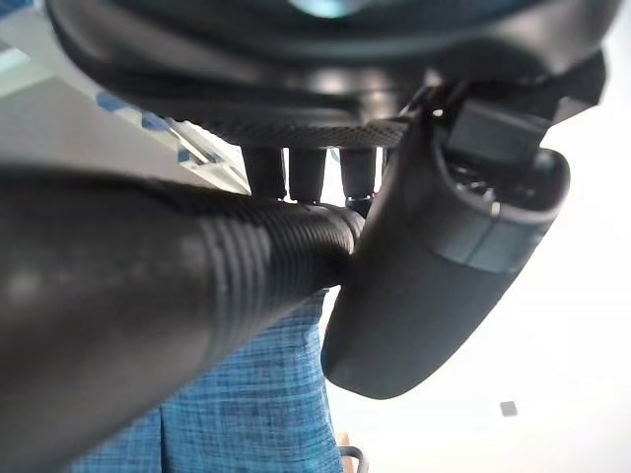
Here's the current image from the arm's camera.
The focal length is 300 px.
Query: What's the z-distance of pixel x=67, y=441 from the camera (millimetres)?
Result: 39 millimetres
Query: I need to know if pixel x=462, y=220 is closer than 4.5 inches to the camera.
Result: yes
